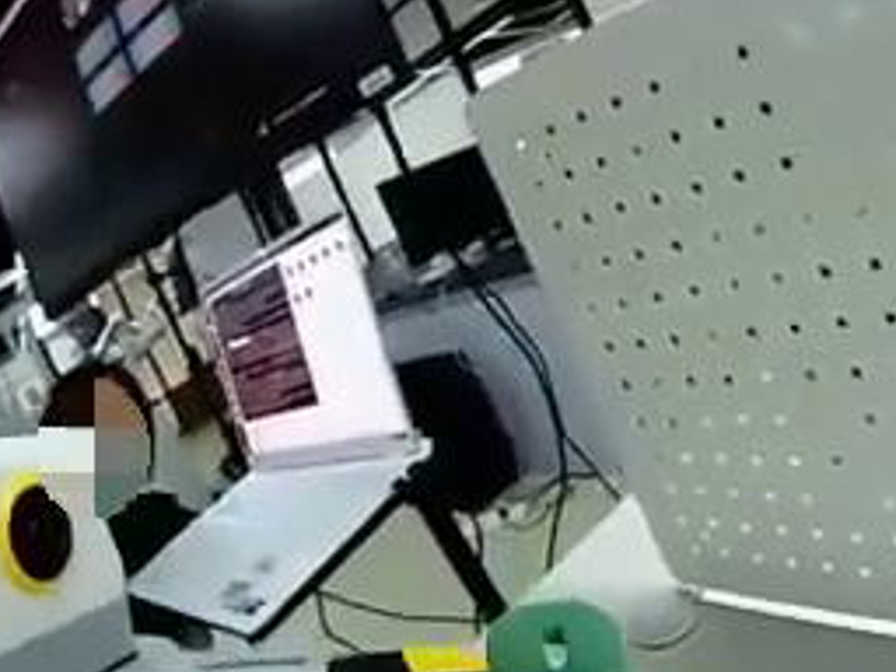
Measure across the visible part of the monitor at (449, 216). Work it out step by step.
True span ≈ 36.6 cm
Edge pixels: (428, 162), (461, 247)
Span in pixels = √((461 - 428)² + (247 - 162)²) = 91 px
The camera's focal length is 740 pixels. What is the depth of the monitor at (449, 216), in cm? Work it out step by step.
Distance = focal length · true span / span in pixels = 740 · 36.6 / 91 = 297.6 cm
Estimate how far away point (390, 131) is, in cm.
488.5
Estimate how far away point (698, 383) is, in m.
0.407
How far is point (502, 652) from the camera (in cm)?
12.5
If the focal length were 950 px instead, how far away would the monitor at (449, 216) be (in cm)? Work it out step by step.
Distance = focal length · true span / span in pixels = 950 · 36.6 / 91 = 382.1 cm
